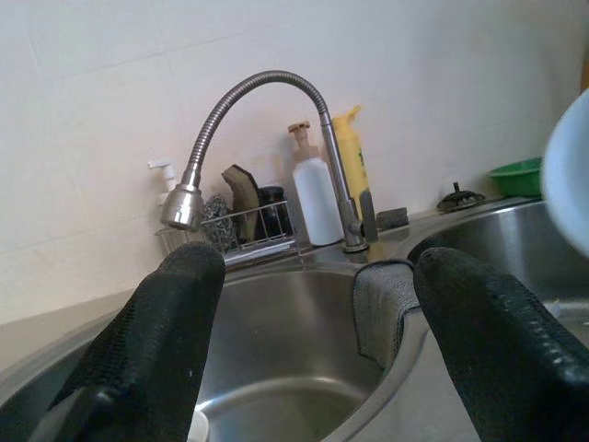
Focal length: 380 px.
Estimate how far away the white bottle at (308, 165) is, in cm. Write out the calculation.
True size ≈ 19.1 cm
Opposite edges: (297, 123), (329, 243)
Size in the image = √((329 - 297)² + (243 - 123)²) = 124 px
Depth = focal length · true size / size in the image = 380 · 19.1 / 124 = 58.5 cm
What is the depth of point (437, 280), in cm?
8.9
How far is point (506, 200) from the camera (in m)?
0.581
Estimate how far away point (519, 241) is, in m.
0.545
